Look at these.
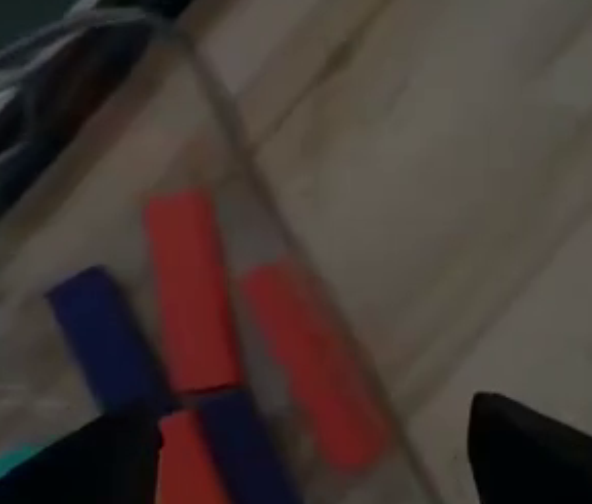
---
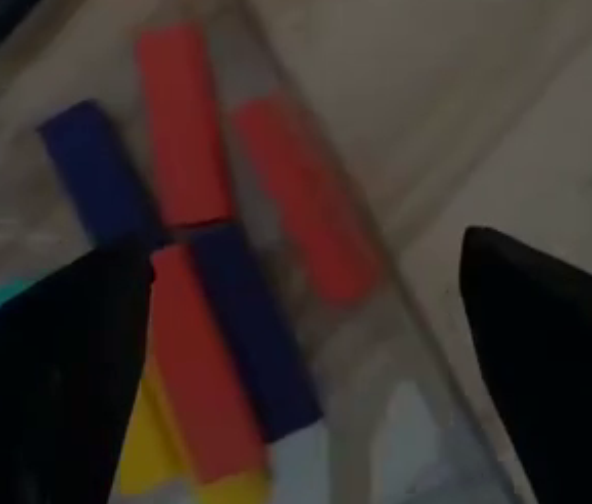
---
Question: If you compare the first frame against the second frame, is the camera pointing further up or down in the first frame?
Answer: Up.

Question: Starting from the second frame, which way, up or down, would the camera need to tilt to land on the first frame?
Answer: Up.

